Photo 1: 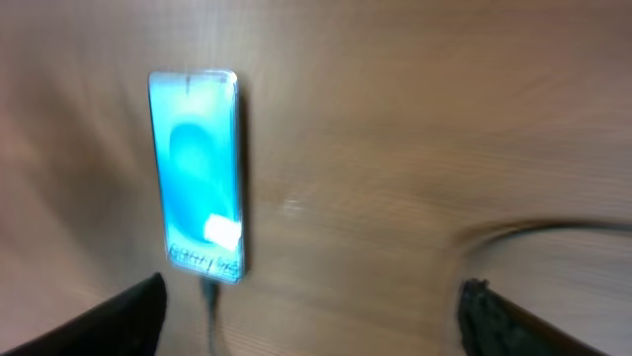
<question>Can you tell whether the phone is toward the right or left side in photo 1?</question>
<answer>Left</answer>
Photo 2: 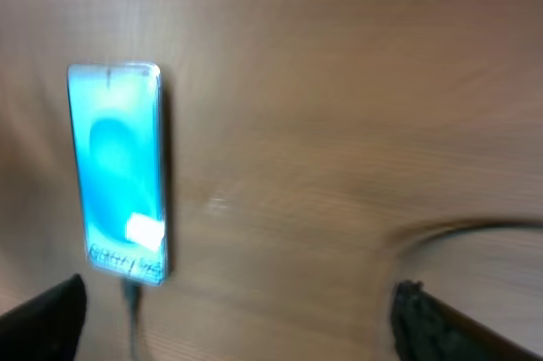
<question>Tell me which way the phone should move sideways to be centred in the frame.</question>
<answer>Right</answer>
